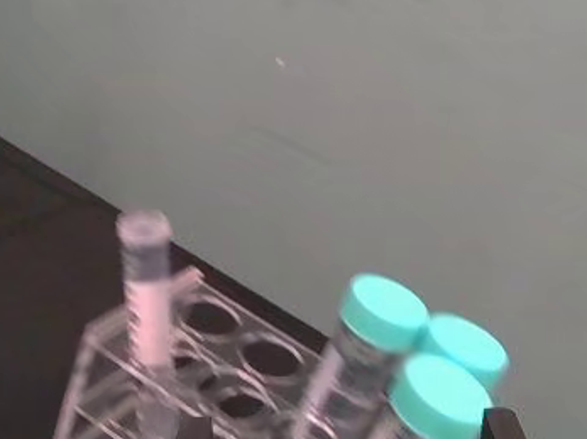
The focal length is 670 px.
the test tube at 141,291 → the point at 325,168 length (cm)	56.0
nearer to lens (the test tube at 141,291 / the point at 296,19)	test tube at 141,291
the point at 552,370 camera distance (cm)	75.8
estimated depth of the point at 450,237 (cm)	76.3
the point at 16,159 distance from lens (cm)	50.3
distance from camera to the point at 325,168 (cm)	80.5
